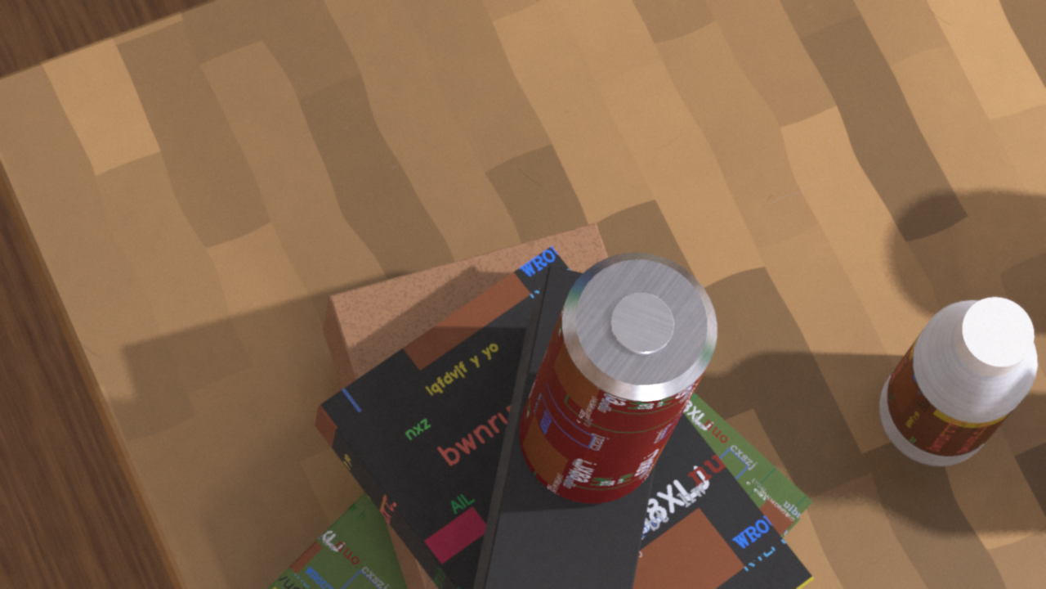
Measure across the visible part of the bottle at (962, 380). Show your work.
Real size ≈ 5.0 cm
Edges: (914, 341), (1007, 417)
Size in the image = √((1007 − 914)² + (417 − 341)²) = 120 px
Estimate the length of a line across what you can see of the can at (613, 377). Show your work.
Real size ≈ 5.2 cm
Edges: (546, 350), (685, 406)
Size in the image = √((685 − 546)² + (406 − 350)²) = 150 px
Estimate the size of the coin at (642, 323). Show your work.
Real size ≈ 2.1 cm
Edges: (613, 311), (670, 335)
Size in the image = √((670 − 613)² + (335 − 311)²) = 62 px
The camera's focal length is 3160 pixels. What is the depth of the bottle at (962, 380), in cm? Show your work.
Depth = focal length × real size ÷ size in the image = 3160 × 5.0 ÷ 120 = 131.7 cm
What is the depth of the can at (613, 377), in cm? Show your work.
Depth = focal length × real size ÷ size in the image = 3160 × 5.2 ÷ 150 = 109.5 cm
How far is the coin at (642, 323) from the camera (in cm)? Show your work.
Depth = focal length × real size ÷ size in the image = 3160 × 2.1 ÷ 62 = 107.0 cm
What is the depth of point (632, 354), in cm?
105.9
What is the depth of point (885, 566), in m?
1.368
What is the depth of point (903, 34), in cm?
145.5
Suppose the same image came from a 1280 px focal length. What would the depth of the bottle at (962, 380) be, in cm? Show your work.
Depth = focal length × real size ÷ size in the image = 1280 × 5.0 ÷ 120 = 53.3 cm
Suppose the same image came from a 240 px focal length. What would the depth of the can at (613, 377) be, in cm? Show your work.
Depth = focal length × real size ÷ size in the image = 240 × 5.2 ÷ 150 = 8.3 cm
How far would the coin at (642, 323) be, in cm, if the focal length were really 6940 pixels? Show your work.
Depth = focal length × real size ÷ size in the image = 6940 × 2.1 ÷ 62 = 235.1 cm
